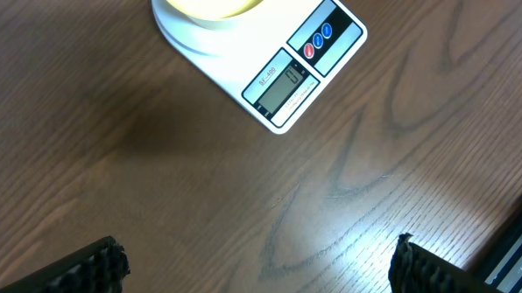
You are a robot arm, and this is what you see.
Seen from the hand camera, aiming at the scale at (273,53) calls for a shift up.
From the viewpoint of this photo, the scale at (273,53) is 30 cm away.
